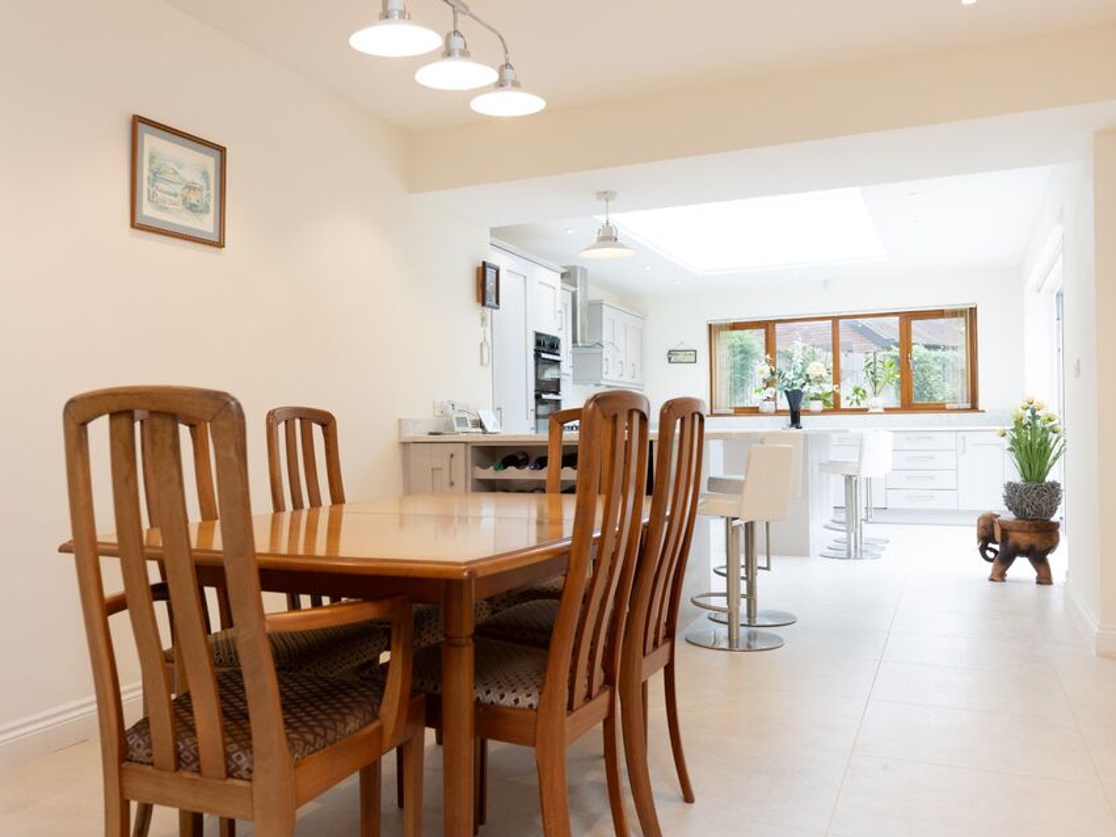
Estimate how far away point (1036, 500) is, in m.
4.914
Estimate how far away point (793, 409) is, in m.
6.473
